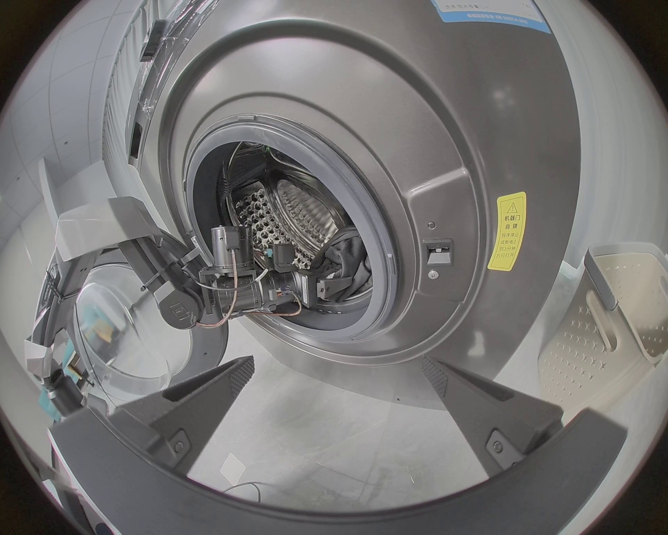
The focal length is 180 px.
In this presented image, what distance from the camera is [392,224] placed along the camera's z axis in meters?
0.12

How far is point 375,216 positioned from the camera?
0.12 m

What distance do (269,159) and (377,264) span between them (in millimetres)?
459

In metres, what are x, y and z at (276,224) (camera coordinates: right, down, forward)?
(-0.178, -0.132, 0.536)

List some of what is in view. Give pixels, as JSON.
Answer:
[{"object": "garment", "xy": [347, 261]}, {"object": "laundry basket", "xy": [626, 307]}]

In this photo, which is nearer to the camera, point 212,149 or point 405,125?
point 405,125

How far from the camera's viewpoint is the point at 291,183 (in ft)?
1.55

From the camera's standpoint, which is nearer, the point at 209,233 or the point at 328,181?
the point at 328,181

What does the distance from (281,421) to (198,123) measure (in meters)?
0.70

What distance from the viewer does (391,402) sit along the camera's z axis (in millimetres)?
398

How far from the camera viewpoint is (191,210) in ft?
0.73

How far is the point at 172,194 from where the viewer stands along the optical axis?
0.23 m

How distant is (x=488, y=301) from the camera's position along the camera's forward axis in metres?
0.12

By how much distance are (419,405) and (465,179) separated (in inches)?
19.40

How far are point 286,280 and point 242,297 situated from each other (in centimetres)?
6.5

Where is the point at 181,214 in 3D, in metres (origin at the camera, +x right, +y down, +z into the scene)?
(-0.274, -0.095, 0.260)

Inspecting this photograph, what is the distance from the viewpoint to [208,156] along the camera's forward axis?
0.15m

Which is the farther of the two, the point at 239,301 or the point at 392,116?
the point at 239,301
